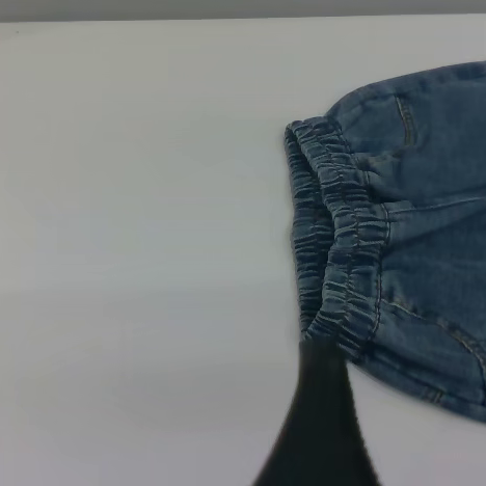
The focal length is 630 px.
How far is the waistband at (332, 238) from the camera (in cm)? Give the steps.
Real span ≈ 7.5 cm
Opposite edges: (292, 241), (388, 234)
Span in the image = √((388 - 292)² + (241 - 234)²) = 96 px
Depth = focal length × real span / span in the image = 630 × 7.5 / 96 = 49.2 cm
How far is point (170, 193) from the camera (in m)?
0.55
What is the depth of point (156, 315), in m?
0.48
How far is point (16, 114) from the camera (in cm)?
59.6
